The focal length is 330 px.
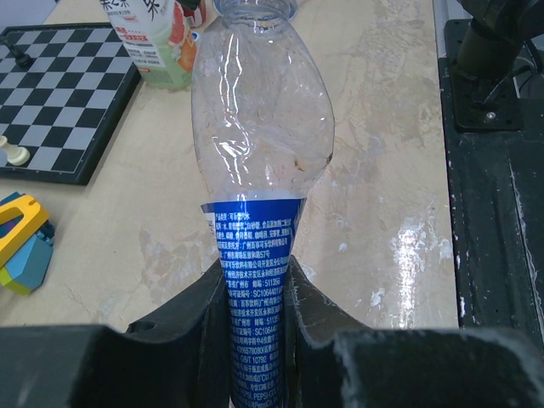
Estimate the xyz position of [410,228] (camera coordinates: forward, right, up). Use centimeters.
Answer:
(34.2, 13.7, -2.2)

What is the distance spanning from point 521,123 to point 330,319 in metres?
0.413

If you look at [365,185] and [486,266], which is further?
[365,185]

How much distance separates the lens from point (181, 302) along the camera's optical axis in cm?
9.1

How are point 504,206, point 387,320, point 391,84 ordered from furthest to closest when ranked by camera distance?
1. point 391,84
2. point 504,206
3. point 387,320

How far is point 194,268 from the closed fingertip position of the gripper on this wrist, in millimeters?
222

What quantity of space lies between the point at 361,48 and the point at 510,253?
13.36 inches

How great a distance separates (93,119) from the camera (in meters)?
0.450

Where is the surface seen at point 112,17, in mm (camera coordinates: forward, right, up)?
(393, -198, 227)

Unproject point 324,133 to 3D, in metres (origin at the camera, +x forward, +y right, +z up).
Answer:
(0.119, 0.017, 0.026)

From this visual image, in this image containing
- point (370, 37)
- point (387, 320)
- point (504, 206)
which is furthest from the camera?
point (370, 37)

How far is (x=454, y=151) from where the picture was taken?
0.375 meters

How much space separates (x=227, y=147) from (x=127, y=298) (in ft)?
0.994

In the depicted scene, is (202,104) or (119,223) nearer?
(202,104)

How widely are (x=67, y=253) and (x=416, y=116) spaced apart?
0.448 m

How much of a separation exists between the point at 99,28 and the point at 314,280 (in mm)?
554

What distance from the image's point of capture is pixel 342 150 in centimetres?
39.9

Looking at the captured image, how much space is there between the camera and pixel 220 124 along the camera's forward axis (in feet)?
0.341

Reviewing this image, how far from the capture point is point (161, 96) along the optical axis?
0.485 metres

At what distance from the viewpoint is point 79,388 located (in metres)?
0.034

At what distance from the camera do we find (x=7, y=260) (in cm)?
34.1

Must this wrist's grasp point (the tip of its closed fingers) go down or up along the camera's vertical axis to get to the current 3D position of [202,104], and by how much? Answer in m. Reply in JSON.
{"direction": "up", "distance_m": 0.058}

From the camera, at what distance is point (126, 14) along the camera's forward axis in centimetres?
38.3

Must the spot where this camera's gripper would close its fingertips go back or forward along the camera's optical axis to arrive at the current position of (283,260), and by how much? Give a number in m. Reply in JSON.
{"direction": "back", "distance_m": 0.044}

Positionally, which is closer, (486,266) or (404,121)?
(486,266)

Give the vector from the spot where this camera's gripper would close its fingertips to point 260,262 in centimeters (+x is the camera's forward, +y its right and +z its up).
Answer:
(-4.8, 0.3, 0.8)

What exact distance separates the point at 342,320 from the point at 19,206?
413mm
